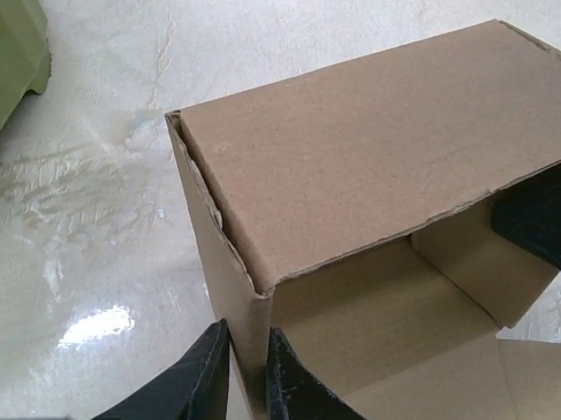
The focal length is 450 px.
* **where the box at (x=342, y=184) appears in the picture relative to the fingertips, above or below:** above
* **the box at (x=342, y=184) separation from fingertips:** 6.8 cm
